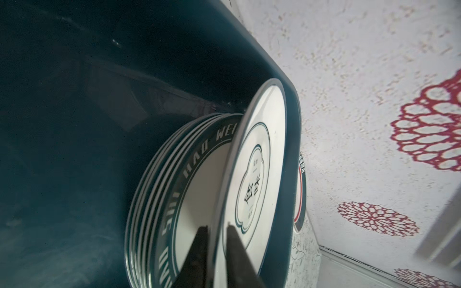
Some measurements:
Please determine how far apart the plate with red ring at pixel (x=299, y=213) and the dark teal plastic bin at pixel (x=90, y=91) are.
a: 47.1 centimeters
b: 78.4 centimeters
a: 47.1 centimeters

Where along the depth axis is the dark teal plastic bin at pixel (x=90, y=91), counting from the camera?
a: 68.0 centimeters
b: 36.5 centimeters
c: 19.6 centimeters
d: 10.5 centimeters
d: 10.5 centimeters

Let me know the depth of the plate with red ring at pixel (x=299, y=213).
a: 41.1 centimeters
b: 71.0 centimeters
a: 41.1 centimeters

